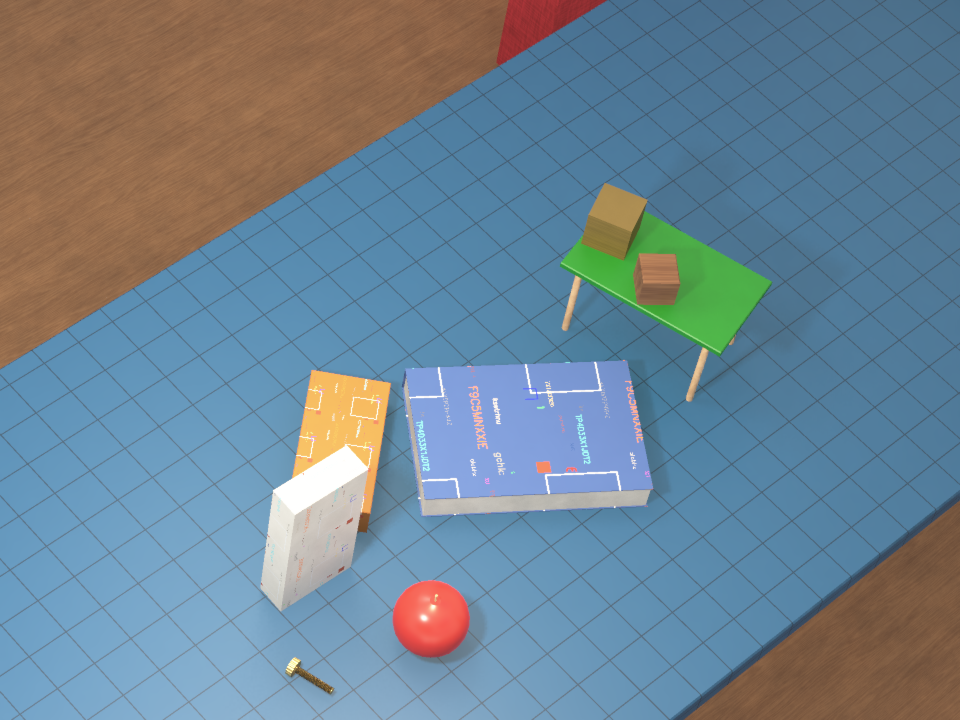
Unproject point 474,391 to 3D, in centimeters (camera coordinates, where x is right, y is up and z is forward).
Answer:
(-0.6, -3.4, 298.6)

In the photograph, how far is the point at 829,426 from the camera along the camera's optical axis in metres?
3.064

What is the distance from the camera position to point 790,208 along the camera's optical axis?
323.9 centimetres

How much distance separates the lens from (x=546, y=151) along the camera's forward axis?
324.1 centimetres

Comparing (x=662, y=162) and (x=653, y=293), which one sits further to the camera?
(x=662, y=162)

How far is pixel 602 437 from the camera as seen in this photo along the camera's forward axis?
117.04 inches

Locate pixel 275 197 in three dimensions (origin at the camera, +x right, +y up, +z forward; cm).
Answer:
(-29.1, 23.1, 399.8)

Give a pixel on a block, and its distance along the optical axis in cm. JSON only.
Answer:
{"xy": [614, 221], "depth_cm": 297.9}

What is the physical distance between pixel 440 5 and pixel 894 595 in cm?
116.9

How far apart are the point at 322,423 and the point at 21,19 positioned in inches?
55.95

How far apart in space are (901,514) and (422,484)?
52.2cm

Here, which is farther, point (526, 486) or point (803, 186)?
point (803, 186)

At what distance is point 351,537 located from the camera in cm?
282.5

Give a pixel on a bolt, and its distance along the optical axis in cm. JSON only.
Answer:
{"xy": [306, 675], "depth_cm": 278.5}

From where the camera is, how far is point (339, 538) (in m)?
2.806

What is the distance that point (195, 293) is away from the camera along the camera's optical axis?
10.026 ft

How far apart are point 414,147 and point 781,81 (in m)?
0.464

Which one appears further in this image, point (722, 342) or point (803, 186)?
point (803, 186)

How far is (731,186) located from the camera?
3.247 meters
